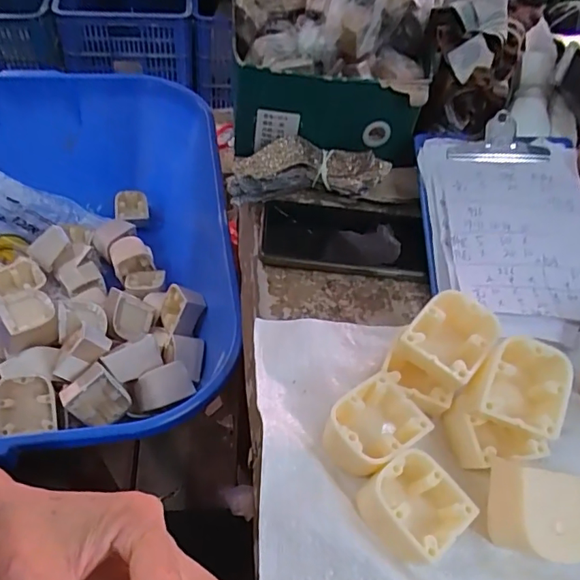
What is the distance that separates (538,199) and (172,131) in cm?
51.8

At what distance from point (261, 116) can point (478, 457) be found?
13.91 inches

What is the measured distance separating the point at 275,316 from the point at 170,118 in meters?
0.491

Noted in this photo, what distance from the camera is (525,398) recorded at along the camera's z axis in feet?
1.098

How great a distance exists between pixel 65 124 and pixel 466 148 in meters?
0.599

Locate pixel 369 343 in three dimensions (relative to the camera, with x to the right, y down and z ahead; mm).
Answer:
(60, 46, 406)

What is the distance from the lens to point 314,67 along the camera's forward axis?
538 millimetres

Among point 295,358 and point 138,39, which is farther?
point 138,39

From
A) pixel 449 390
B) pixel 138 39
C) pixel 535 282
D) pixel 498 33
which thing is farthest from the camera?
pixel 138 39

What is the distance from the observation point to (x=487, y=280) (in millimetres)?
439

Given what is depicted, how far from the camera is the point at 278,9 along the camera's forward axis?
56.5 centimetres

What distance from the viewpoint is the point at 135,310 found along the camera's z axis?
59.9 cm

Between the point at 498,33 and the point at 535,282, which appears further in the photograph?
the point at 498,33

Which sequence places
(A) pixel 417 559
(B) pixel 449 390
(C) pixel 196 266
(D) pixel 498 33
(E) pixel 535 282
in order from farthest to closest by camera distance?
(C) pixel 196 266 → (D) pixel 498 33 → (E) pixel 535 282 → (B) pixel 449 390 → (A) pixel 417 559

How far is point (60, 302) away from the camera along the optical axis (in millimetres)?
534

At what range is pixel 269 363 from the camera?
0.376 metres

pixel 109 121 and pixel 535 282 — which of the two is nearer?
pixel 535 282

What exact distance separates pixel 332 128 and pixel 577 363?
1.011 feet

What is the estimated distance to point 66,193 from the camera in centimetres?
82.6

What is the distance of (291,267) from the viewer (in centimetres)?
45.2

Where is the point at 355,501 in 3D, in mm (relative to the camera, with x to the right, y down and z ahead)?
(41, 138, 315)

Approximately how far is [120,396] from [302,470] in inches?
10.02

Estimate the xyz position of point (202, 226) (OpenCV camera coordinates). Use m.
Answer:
(-0.132, -0.085, 0.764)
